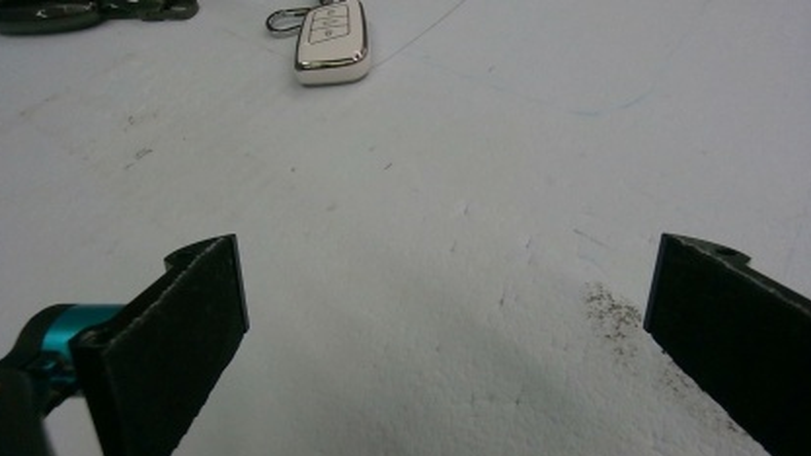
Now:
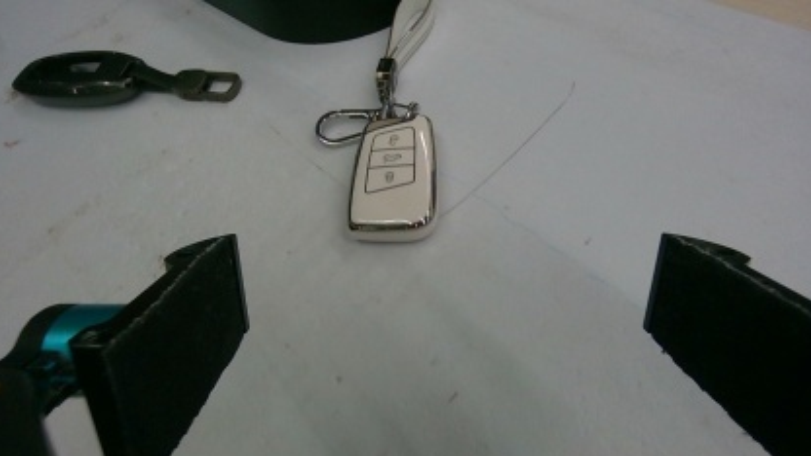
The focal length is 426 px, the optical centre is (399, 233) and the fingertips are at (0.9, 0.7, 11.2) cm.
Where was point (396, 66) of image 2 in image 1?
out of view
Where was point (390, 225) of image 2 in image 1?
[332, 60]
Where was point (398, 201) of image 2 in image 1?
[337, 47]
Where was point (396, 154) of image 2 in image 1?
[333, 20]
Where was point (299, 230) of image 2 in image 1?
[254, 87]
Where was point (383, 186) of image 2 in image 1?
[323, 38]
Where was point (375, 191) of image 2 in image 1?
[317, 42]
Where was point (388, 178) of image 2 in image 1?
[328, 33]
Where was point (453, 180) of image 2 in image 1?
[382, 46]
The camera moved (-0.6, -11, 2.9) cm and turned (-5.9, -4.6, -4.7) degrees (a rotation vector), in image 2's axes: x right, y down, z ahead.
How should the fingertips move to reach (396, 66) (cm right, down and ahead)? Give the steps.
Match in image 1: out of view, so can't triangulate
Depth: about 24.7 cm
Right of the camera = (x - centre x) * depth / focal length = (396 - 399) * 24.7 / 426 = -0.2 cm
Down from the camera = (y - centre y) * depth / focal length = (66 - 233) * 24.7 / 426 = -9.7 cm
From the fingertips = (right, down, depth) - fingertips = (-0.2, -9.7, 24.7) - (0.9, 0.7, 11.2) = (-1.1, -10.4, 13.5) cm
Between the fingers? no
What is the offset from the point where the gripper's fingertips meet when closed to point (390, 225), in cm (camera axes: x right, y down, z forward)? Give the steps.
Match in image 1: (332, 60)
Lens distortion: small
Without the rotation = (332, 60) rotated by (5.9, 4.6, 4.7) degrees = (381, 4)
Shift in y = 4 - 225 = -221 px
Pixels from centre = 4 - 233 = -229 px
Depth = (focal length * move down - pixels from centre * move ahead) / shift = (426 * (-11) - (-229) * 2.9) / (-221) = (-4686 - (-664.1)) / (-221) = -4021.9 / (-221) = 18.2 cm
Right of the camera = (x - centre x) * depth / focal length = (390 - 399) * 18.2 / 426 = -0.4 cm
Down from the camera = (y - centre y) * depth / focal length = (225 - 233) * 18.2 / 426 = -0.3 cm
From the fingertips = (right, down, depth) - fingertips = (-0.4, -0.3, 18.2) - (0.9, 0.7, 11.2) = (-1.3, -1.0, 7.0) cm
Between the fingers? no
